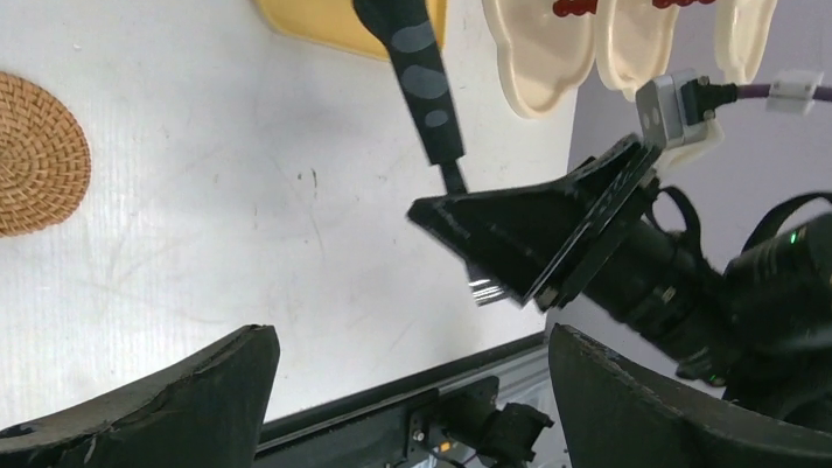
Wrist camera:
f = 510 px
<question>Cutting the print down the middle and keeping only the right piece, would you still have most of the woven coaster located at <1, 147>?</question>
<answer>no</answer>
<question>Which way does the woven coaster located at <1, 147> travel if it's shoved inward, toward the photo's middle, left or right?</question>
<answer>right</answer>
